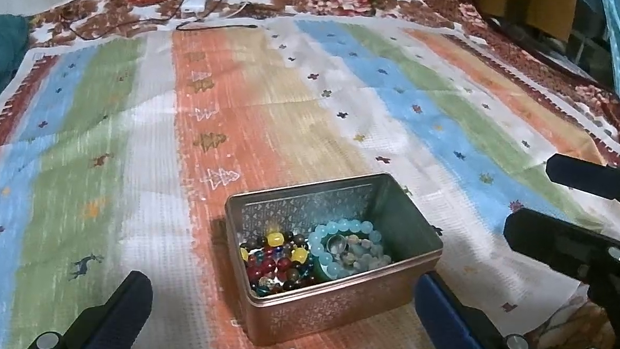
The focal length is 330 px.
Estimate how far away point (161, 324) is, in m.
0.22
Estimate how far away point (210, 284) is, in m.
0.25
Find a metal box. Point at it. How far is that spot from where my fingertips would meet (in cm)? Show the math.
Where the fingertips would meet: at (282, 270), depth ≈ 13.1 cm
Metal box: at (281, 317), depth ≈ 19.0 cm
Forward = object depth − fingertip depth = 19.0 − 13.1 = 5.9 cm
Right of the fingertips ≈ -0.1 cm
Down from the fingertips ≈ 4.7 cm
Distance = √(forward² + right² + down²) = √(5.9² + (-0.1)² + 4.7²) = 7.5 cm
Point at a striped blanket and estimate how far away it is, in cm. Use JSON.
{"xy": [105, 167], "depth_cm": 34.5}
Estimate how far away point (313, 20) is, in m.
0.80
